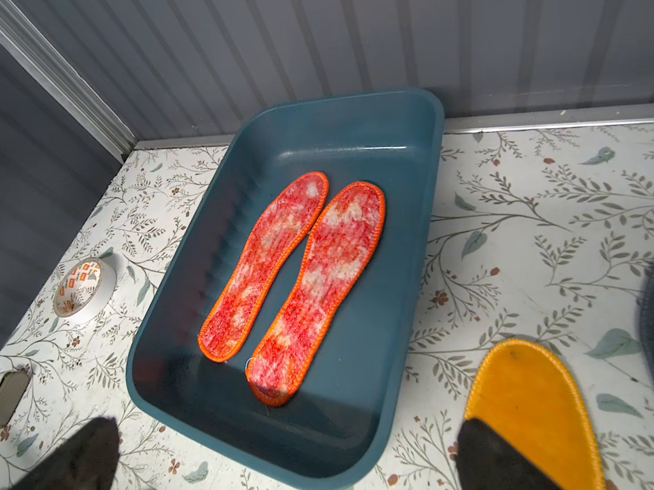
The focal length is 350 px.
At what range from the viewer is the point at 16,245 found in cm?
55.4

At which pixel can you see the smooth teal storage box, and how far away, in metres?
[345, 150], 0.442 metres

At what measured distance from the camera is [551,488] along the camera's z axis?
0.241ft

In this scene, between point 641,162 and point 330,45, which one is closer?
point 641,162

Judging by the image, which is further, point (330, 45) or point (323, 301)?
point (330, 45)

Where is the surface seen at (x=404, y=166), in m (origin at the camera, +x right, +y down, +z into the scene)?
(0.086, -0.084, 0.410)

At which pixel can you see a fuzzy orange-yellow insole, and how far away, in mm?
(528, 397), 269 mm

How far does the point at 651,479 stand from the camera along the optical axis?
236mm

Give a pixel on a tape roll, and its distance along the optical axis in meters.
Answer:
(84,289), 0.486 meters

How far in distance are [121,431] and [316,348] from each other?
0.771 feet

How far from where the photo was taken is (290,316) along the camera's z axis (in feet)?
1.14

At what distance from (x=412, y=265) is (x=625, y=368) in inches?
6.13

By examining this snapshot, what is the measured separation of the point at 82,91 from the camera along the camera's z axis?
1.996 ft

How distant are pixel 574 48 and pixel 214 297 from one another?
0.42 m

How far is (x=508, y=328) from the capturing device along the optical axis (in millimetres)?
300

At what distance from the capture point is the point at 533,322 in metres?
0.30

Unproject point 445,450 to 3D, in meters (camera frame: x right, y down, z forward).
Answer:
(0.086, 0.142, 0.271)

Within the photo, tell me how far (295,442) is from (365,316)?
0.12 m

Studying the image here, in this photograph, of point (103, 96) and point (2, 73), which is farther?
point (103, 96)

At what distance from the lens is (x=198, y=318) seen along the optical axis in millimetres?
378
